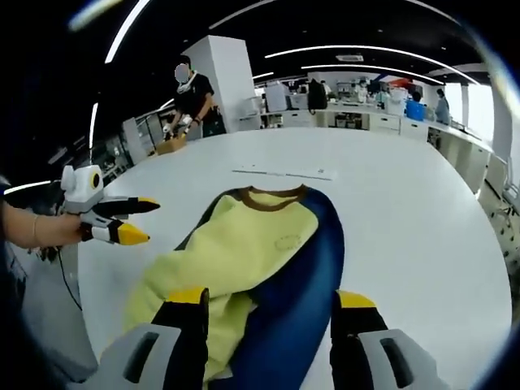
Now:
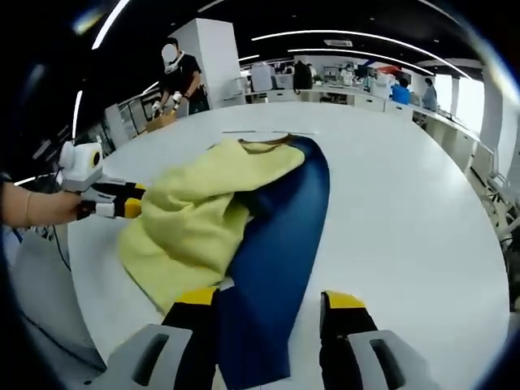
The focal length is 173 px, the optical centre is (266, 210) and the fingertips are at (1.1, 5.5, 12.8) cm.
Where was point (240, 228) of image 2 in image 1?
[241, 323]
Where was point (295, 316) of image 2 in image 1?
out of view
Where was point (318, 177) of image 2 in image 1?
[331, 250]
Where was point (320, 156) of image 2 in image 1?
[334, 220]
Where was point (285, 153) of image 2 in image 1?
[297, 218]
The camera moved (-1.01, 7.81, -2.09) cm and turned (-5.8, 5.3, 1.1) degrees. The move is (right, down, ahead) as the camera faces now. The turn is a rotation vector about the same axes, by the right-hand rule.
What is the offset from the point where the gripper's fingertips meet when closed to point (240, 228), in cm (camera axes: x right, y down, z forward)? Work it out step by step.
Match in image 1: (241, 323)
Lens distortion: too large to triangulate
Estimated depth ≈ 16.9 cm
Right of the camera = (x − centre x) × depth / focal length = (240 − 266) × 16.9 / 173 = -2.5 cm
Down from the camera = (y − centre y) × depth / focal length = (228 − 210) × 16.9 / 173 = 1.8 cm
Offset = (right, down, depth) − fingertips = (-2.5, 1.8, 16.9) − (1.1, 5.5, 12.8) = (-3.6, -3.7, 4.1) cm
Is that point where the fingertips would close? no
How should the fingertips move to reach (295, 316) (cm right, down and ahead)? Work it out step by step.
Match in image 1: out of view, so can't triangulate
Estimated depth ≈ 11.0 cm
Right of the camera ≈ 2.1 cm
Down from the camera ≈ 7.9 cm
Offset = (right, down, depth) − fingertips = (2.1, 7.9, 11.0) − (1.1, 5.5, 12.8) = (1.0, 2.4, -1.8) cm
Is that point where the fingertips would close? no
